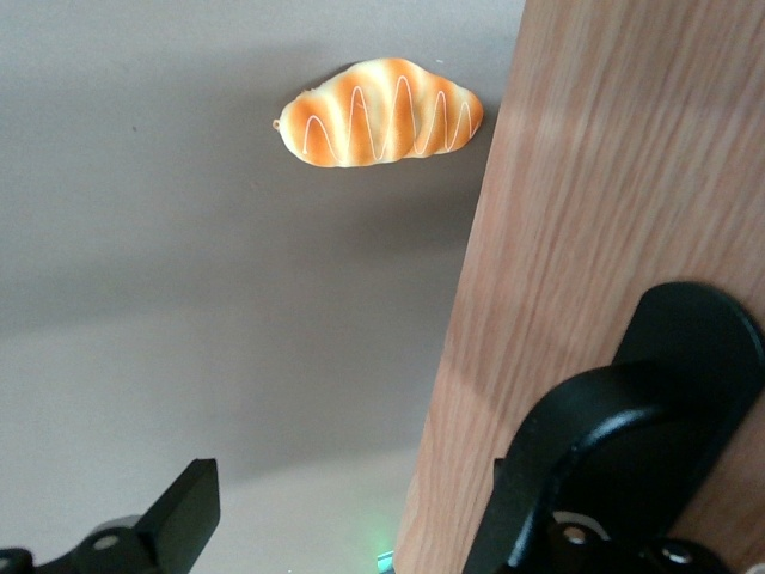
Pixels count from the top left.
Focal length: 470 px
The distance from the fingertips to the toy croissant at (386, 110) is 19.7cm.
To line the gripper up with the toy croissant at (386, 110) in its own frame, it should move 1.3cm to the right and 14.1cm up.
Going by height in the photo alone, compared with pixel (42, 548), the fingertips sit higher.
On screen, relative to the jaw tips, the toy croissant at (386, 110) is higher.
